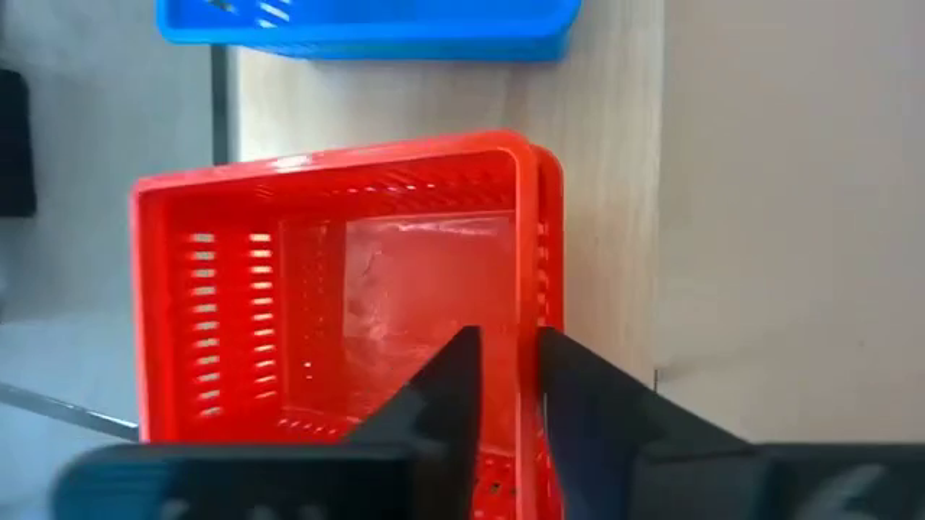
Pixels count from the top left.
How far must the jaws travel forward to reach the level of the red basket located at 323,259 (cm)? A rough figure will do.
Around 10 cm to go.
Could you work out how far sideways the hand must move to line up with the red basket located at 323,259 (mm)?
Roughly 73 mm left.
